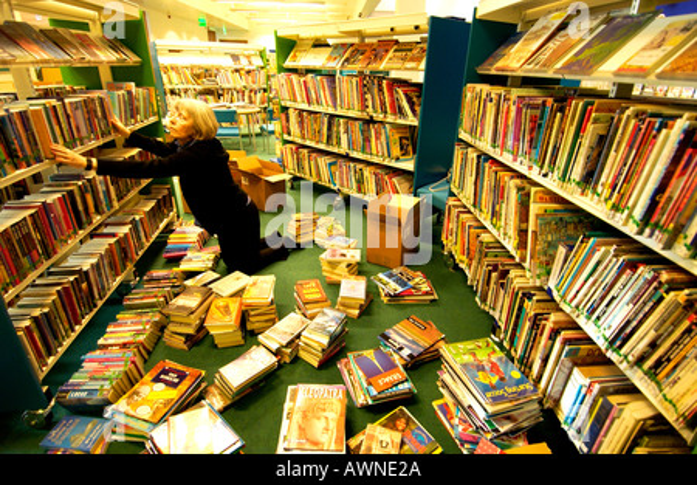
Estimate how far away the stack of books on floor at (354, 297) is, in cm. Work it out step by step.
Edge pixels: (354, 275), (354, 318)
Real size ≈ 31.9 cm
Size in pixels = 318 - 275 = 43 px
Focal length ≈ 350 px
Depth = focal length × real size / size in pixels = 350 × 31.9 / 43 = 259.7 cm
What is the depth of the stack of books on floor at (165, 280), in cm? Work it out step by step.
Edge pixels: (142, 278), (184, 286)
Real size ≈ 33.5 cm
Size in pixels = √((184 - 142)² + (286 - 278)²) = 43 px
Depth = focal length × real size / size in pixels = 350 × 33.5 / 43 = 272.7 cm
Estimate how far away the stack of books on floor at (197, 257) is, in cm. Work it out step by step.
Edge pixels: (178, 264), (220, 256)
Real size ≈ 36.7 cm
Size in pixels = √((220 - 178)² + (264 - 256)²) = 43 px
Depth = focal length × real size / size in pixels = 350 × 36.7 / 43 = 298.7 cm
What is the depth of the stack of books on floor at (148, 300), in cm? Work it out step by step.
Edge pixels: (123, 299), (173, 297)
Real size ≈ 35.6 cm
Size in pixels = √((173 - 123)² + (299 - 297)²) = 50 px
Depth = focal length × real size / size in pixels = 350 × 35.6 / 50 = 249.2 cm
